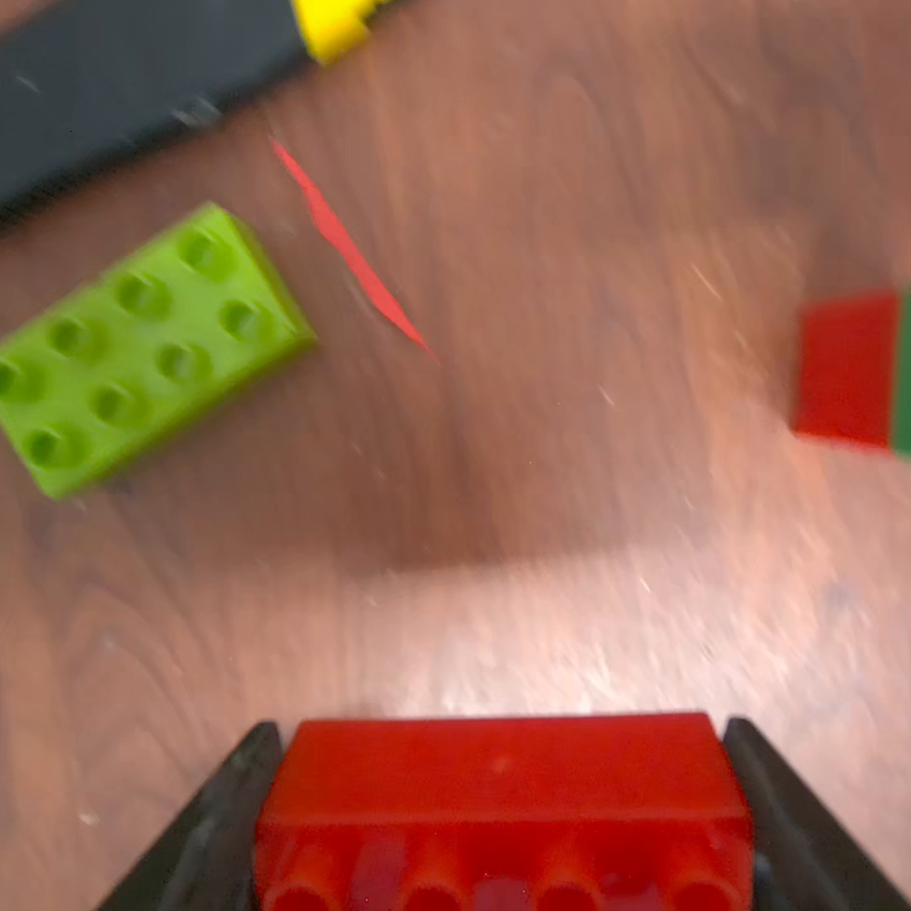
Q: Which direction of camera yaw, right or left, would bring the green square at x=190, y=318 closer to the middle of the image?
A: left
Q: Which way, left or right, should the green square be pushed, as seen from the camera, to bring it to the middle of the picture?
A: right
